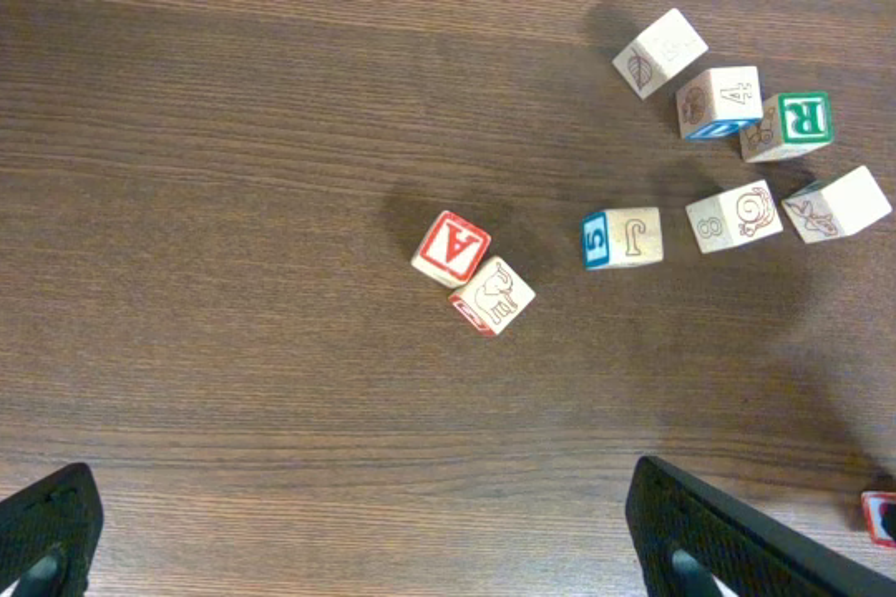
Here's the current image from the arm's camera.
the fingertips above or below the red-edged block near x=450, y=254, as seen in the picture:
below
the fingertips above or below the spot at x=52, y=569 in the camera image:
above
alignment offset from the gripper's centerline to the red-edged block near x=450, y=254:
right 4.4 cm; down 3.2 cm
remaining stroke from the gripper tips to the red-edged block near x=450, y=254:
19.7 cm
